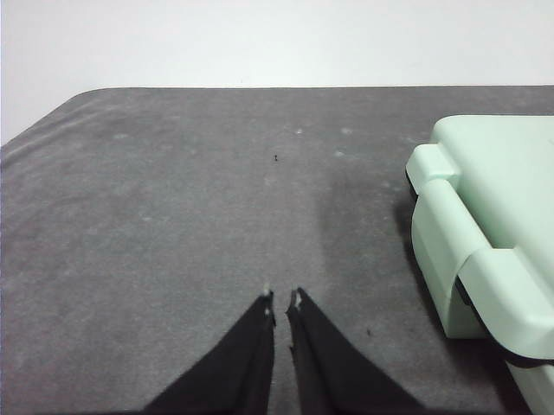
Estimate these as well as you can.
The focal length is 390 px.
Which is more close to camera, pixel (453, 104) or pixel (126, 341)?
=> Pixel (126, 341)
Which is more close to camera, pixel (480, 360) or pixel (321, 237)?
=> Pixel (480, 360)
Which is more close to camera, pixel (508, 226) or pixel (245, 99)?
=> Pixel (508, 226)
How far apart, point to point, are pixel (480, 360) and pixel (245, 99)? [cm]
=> 51.2 cm
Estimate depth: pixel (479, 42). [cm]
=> 64.9 cm
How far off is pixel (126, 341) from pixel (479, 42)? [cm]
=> 68.1 cm
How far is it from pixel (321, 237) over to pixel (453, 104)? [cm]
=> 40.0 cm
